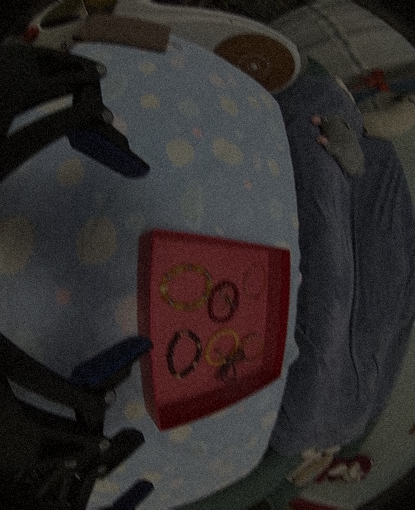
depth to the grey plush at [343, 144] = 70 centimetres
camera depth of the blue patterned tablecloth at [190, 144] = 26 centimetres
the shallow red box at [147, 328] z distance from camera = 18 centimetres
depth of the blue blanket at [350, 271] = 82 centimetres
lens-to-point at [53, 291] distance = 16 centimetres
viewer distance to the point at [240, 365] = 30 centimetres
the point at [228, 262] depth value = 29 centimetres
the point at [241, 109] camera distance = 34 centimetres
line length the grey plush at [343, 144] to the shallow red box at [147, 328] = 111 centimetres
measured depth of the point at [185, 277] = 25 centimetres
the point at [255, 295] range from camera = 33 centimetres
